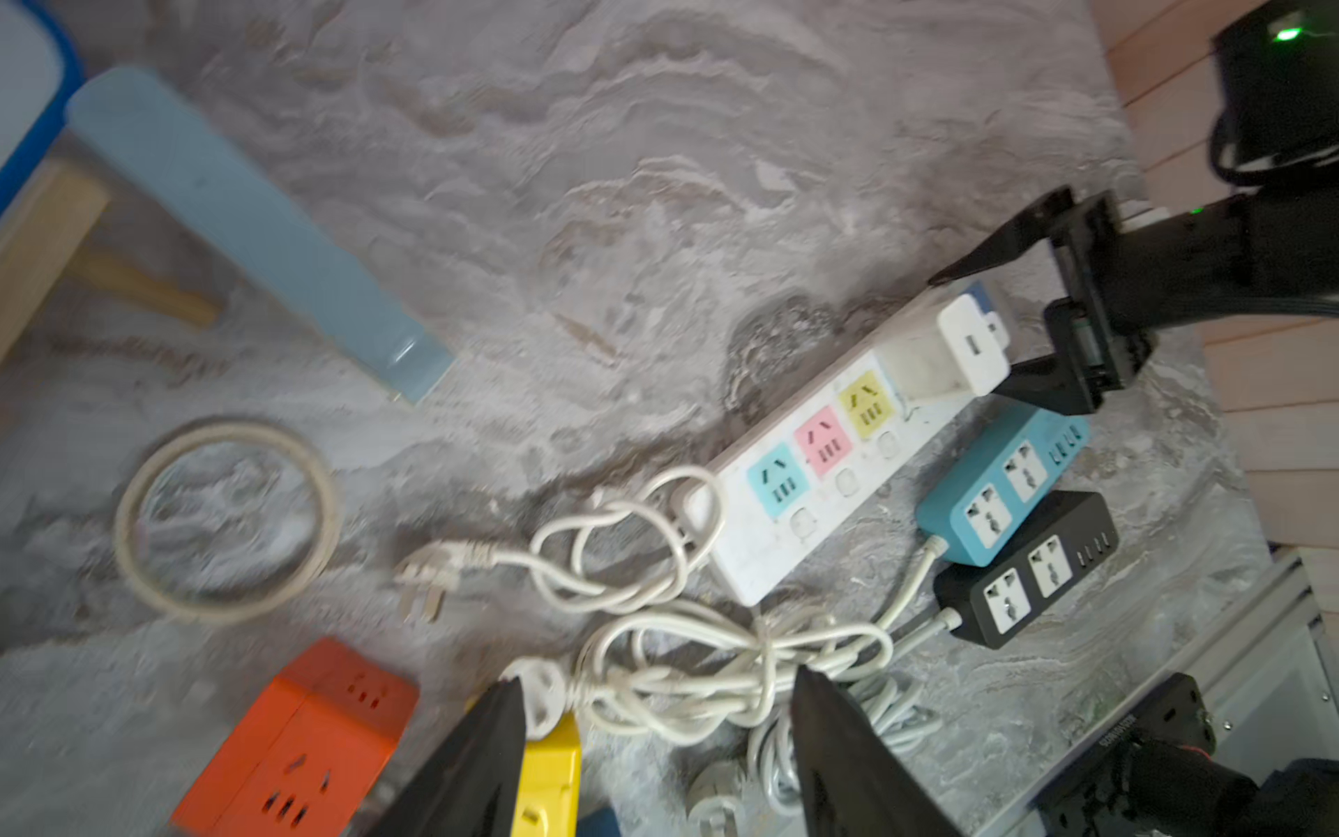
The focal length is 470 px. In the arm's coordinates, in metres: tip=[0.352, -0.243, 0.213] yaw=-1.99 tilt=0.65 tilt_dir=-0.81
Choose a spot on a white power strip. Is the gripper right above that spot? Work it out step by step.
White power strip: at (806, 466)
Spot straight below the gripper: (566, 557)
Error right in the image ~ 0.149 m
Error up in the image ~ 0.052 m
Image right, in the arm's axes = (cos(yaw), sin(yaw)) = (cos(-1.99), sin(-1.99)) = (-0.407, -0.913)
Image up, in the arm's axes = (-sin(yaw), cos(yaw)) = (0.913, -0.407)
Move = error right * image right + error up * image up = 0.149 * (-0.407, -0.913) + 0.052 * (0.913, -0.407) = (-0.013, -0.157) m
New position = tip + move = (0.352, -0.243) + (-0.013, -0.157) = (0.339, -0.400) m
Distance to move = sqrt((-0.013)**2 + (-0.157)**2) = 0.158 m
Lined up (within 0.02 m)? 0.158 >= 0.02, so no
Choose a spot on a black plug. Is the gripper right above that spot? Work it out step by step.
Black plug: at (1062, 542)
Spot straight below the gripper: (566, 557)
Error right in the image ~ 0.374 m
Error up in the image ~ -0.001 m
Image right, in the arm's axes = (cos(yaw), sin(yaw)) = (cos(-1.99), sin(-1.99)) = (-0.407, -0.913)
Image up, in the arm's axes = (-sin(yaw), cos(yaw)) = (0.913, -0.407)
Move = error right * image right + error up * image up = 0.374 * (-0.407, -0.913) + (-0.001) * (0.913, -0.407) = (-0.153, -0.341) m
New position = tip + move = (0.352, -0.243) + (-0.153, -0.341) = (0.199, -0.584) m
Distance to move = sqrt((-0.153)**2 + (-0.341)**2) = 0.374 m
Lined up (within 0.02 m)? 0.374 >= 0.02, so no
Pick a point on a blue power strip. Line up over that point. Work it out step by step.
Blue power strip: at (1011, 466)
Spot straight below the gripper: (566, 557)
Error right in the image ~ 0.327 m
Error up in the image ~ 0.054 m
Image right, in the arm's axes = (cos(yaw), sin(yaw)) = (cos(-1.99), sin(-1.99)) = (-0.407, -0.913)
Image up, in the arm's axes = (-sin(yaw), cos(yaw)) = (0.913, -0.407)
Move = error right * image right + error up * image up = 0.327 * (-0.407, -0.913) + 0.054 * (0.913, -0.407) = (-0.084, -0.321) m
New position = tip + move = (0.352, -0.243) + (-0.084, -0.321) = (0.268, -0.564) m
Distance to move = sqrt((-0.084)**2 + (-0.321)**2) = 0.332 m
Lined up already (within 0.02 m)? 0.332 >= 0.02, so no
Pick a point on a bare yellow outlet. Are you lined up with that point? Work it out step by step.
Bare yellow outlet: at (867, 402)
Spot straight below the gripper: (566, 557)
Error right in the image ~ 0.197 m
Error up in the image ~ 0.092 m
Image right, in the arm's axes = (cos(yaw), sin(yaw)) = (cos(-1.99), sin(-1.99)) = (-0.407, -0.913)
Image up, in the arm's axes = (-sin(yaw), cos(yaw)) = (0.913, -0.407)
Move = error right * image right + error up * image up = 0.197 * (-0.407, -0.913) + 0.092 * (0.913, -0.407) = (0.004, -0.217) m
New position = tip + move = (0.352, -0.243) + (0.004, -0.217) = (0.356, -0.460) m
Distance to move = sqrt(0.004**2 + (-0.217)**2) = 0.217 m
Lined up (within 0.02 m)? 0.217 >= 0.02, so no
